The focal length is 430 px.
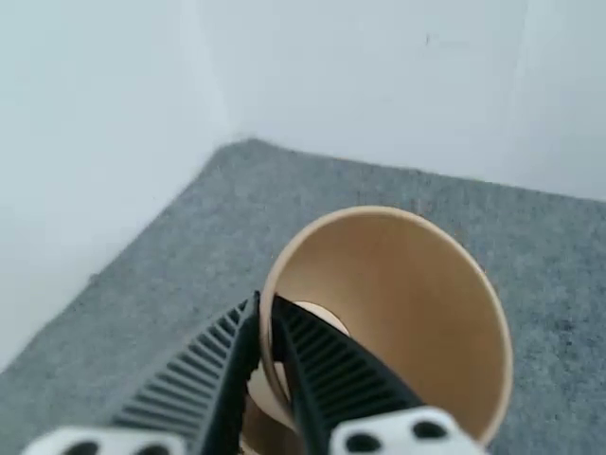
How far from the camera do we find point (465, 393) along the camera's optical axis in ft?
0.462

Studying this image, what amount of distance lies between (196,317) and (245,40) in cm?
38.0

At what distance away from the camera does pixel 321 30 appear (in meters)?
0.535

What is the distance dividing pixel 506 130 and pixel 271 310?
1.582 ft

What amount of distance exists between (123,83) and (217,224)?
198mm

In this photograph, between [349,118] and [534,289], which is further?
[349,118]

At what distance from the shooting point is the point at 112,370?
0.415 meters

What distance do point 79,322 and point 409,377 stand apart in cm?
41.0

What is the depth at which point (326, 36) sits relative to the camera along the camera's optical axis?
53.6 centimetres

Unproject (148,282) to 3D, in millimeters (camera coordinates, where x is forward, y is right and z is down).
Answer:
(495, -177, 62)

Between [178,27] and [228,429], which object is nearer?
[228,429]

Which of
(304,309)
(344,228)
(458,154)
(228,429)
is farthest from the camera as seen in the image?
(458,154)

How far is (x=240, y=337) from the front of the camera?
0.105 metres

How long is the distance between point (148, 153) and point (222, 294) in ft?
0.725

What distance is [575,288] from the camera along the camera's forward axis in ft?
1.399

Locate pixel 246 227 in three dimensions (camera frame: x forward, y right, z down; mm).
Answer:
(547, -70, -1)

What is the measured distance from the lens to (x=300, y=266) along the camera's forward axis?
167 mm

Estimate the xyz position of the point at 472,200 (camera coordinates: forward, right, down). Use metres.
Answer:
(0.537, 0.214, -0.035)

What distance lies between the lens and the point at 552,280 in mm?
437

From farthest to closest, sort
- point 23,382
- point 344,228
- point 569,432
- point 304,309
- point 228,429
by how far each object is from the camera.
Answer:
point 23,382 → point 569,432 → point 344,228 → point 304,309 → point 228,429

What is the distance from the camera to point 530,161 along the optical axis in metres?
0.520

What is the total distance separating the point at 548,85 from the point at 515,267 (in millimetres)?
198
